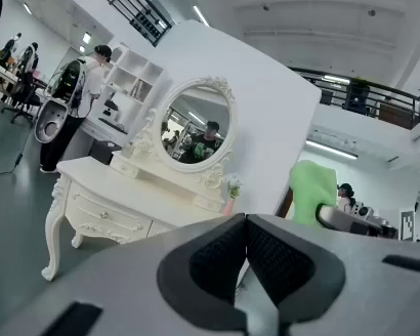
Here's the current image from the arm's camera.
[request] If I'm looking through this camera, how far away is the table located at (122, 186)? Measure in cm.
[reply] I'd estimate 75.2 cm.
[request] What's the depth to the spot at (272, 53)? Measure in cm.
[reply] I'd say 448.2 cm.
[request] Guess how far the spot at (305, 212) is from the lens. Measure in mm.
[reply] I'd estimate 181 mm.
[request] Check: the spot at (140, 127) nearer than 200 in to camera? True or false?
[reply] true
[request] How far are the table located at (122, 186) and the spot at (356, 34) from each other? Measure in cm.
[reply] Estimated: 580.3 cm.
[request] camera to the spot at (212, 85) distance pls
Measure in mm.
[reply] It's about 980 mm away.
